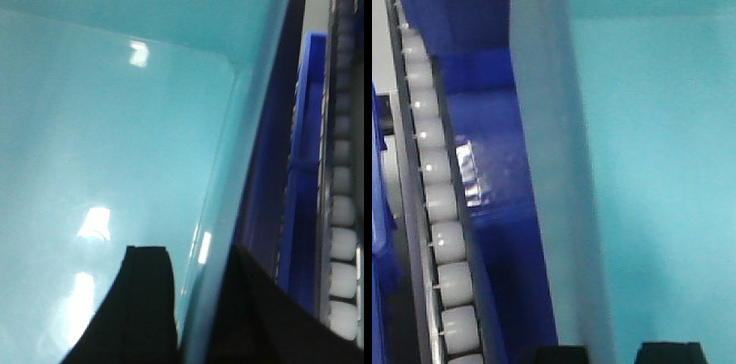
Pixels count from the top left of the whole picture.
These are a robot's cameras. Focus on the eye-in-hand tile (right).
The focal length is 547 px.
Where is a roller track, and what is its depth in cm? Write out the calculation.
Pixel: (443, 269)
Edges: (418, 223), (461, 218)
Span in the image = sqrt((461 - 418)^2 + (223 - 218)^2) = 43 px
True span ≈ 3.4 cm
Distance = focal length * true span / span in the image = 547 * 3.4 / 43 = 43.3 cm
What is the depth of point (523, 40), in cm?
18.5
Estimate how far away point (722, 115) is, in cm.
22.2
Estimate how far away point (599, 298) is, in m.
0.113
